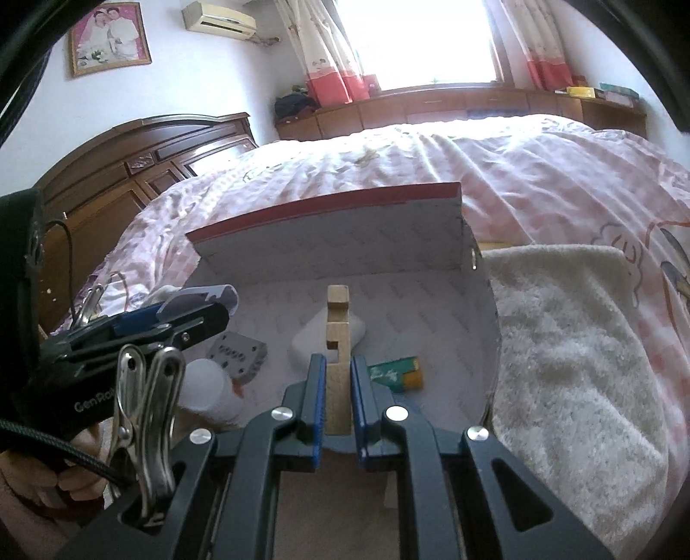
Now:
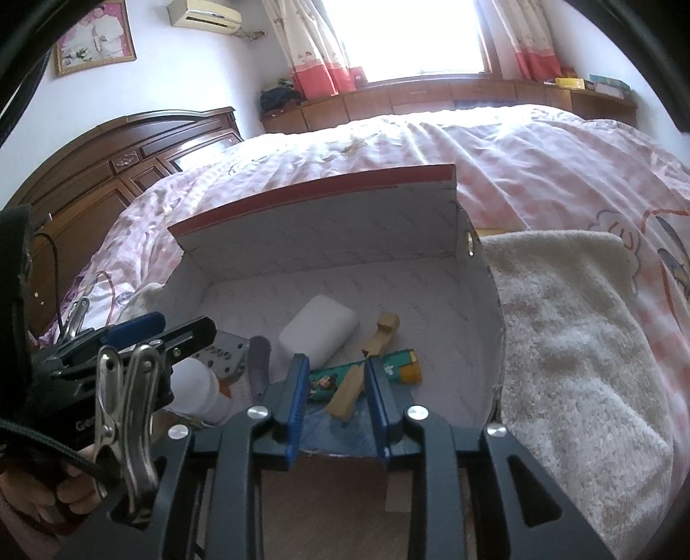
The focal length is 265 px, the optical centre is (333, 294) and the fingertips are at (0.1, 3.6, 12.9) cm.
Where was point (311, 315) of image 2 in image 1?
[322, 322]
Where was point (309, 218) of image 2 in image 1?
[322, 230]
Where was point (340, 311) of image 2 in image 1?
[351, 318]
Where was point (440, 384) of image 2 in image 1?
[441, 391]
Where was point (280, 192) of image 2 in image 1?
[294, 205]
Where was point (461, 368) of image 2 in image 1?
[462, 376]
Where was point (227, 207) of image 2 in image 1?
[243, 217]
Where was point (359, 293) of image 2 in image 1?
[369, 302]
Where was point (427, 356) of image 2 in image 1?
[430, 364]
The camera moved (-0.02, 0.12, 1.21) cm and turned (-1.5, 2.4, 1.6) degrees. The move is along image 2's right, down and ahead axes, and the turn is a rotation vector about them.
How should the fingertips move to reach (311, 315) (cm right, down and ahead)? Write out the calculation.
Same point in image 1: (322, 322)
Lens distortion: small
Without the rotation = (322, 322) rotated by (1.5, -2.4, -1.6) degrees = (312, 316)
Shift in x = 312 - 311 = 1 px, too small to triangulate
Depth by eye ≈ 18.8 cm
Right of the camera = (x - centre x) · depth / focal length = (311 - 333) · 18.8 / 265 = -1.6 cm
Down from the camera = (y - centre y) · depth / focal length = (315 - 294) · 18.8 / 265 = 1.5 cm
Offset = (right, down, depth) - fingertips = (-1.6, 1.5, 18.8) - (0.1, 3.6, 12.9) = (-1.7, -2.1, 5.9) cm
Between the fingers? no
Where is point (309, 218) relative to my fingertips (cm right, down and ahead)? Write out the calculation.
Same point in image 1: (322, 230)
Lens distortion: small
Without the rotation = (322, 230) rotated by (1.5, -2.4, -1.6) degrees = (309, 223)
Shift in y = 223 - 218 = 5 px, too small to triangulate
Depth by eye ≈ 20.6 cm
Right of the camera ≈ -1.9 cm
Down from the camera ≈ -6.1 cm
Offset = (right, down, depth) - fingertips = (-1.9, -6.1, 20.6) - (0.1, 3.6, 12.9) = (-2.0, -9.7, 7.7) cm
Between the fingers? no
